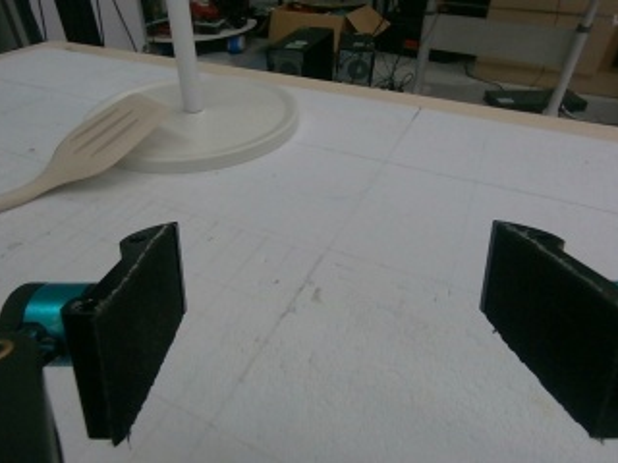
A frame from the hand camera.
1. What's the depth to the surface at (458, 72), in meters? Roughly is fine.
2.54 m
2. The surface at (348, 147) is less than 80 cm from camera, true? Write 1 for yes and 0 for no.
1
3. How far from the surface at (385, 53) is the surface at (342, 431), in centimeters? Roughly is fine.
282 cm
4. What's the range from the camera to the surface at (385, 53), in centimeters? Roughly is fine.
268 cm
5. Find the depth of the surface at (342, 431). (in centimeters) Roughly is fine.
17 cm
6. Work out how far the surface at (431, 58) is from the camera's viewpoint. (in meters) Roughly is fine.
2.72 m
